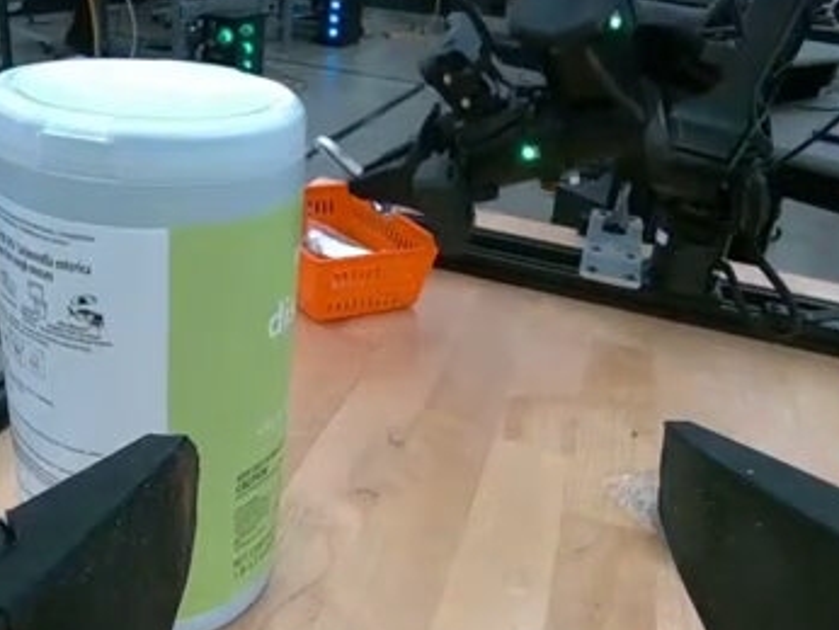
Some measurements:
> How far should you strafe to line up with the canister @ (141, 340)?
Should be 0.077 metres left.
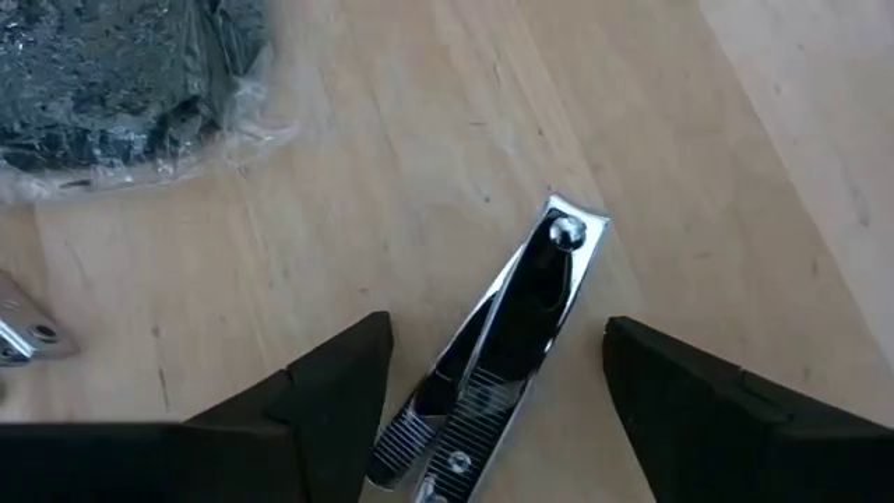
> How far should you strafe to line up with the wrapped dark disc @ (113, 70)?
Should be 0.088 metres left.
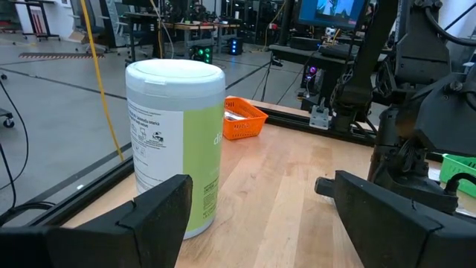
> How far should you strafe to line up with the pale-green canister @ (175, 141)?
Should be 0.077 metres left.
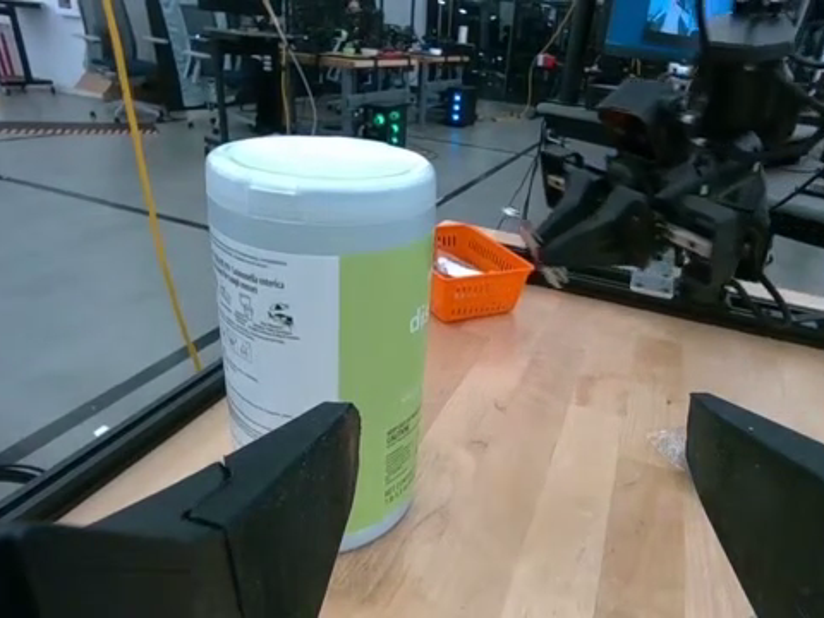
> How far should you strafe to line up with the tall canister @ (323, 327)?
Should be 0.076 metres left.
